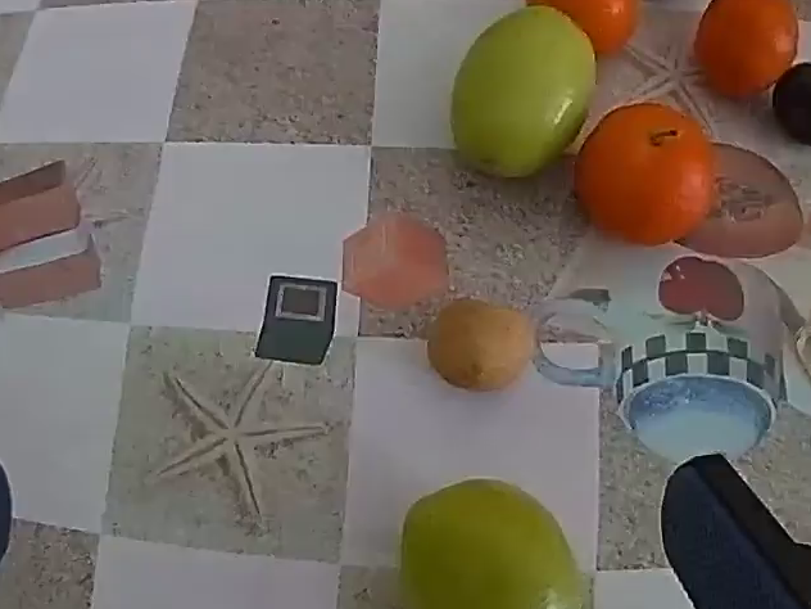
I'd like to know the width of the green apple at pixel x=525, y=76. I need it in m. 0.037 m
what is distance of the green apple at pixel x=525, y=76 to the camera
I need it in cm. 20.6 cm
